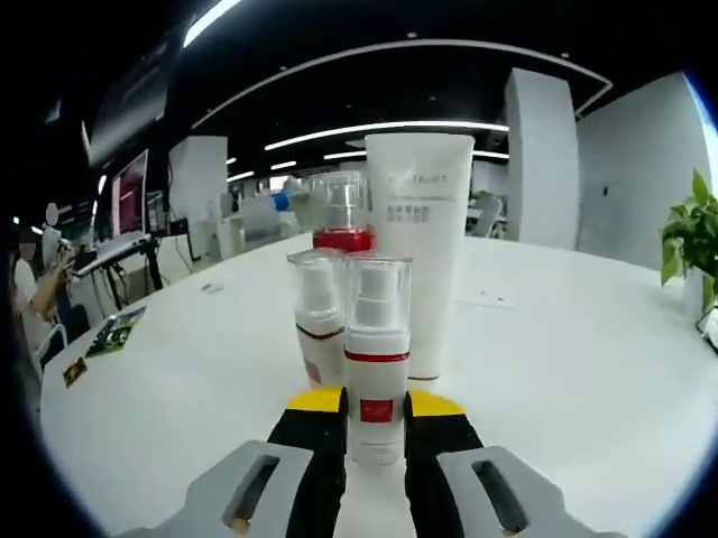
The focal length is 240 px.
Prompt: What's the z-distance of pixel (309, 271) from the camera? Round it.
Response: 0.12 metres

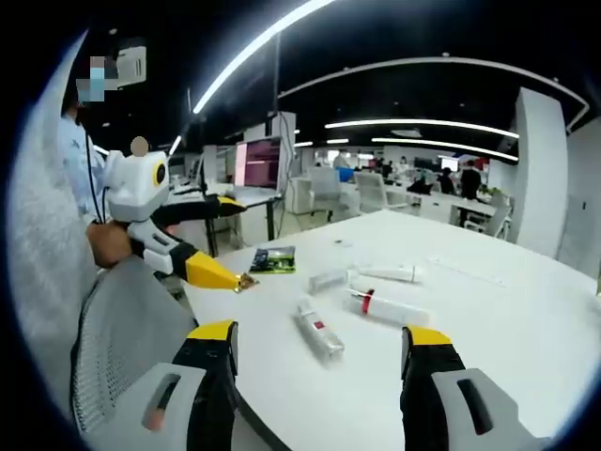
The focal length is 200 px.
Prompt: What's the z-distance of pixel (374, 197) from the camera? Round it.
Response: 2.03 metres

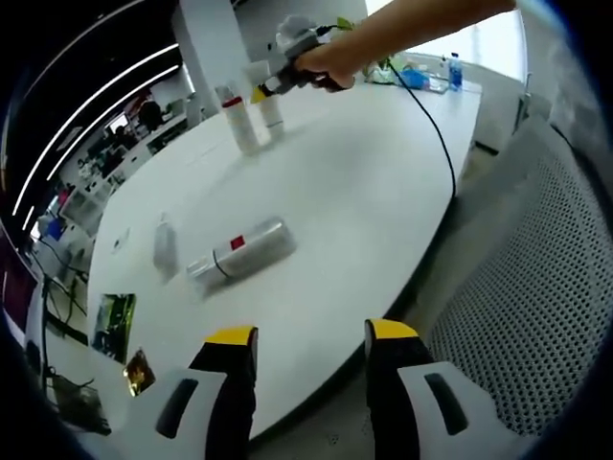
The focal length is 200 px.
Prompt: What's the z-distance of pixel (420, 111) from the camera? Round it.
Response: 0.42 metres

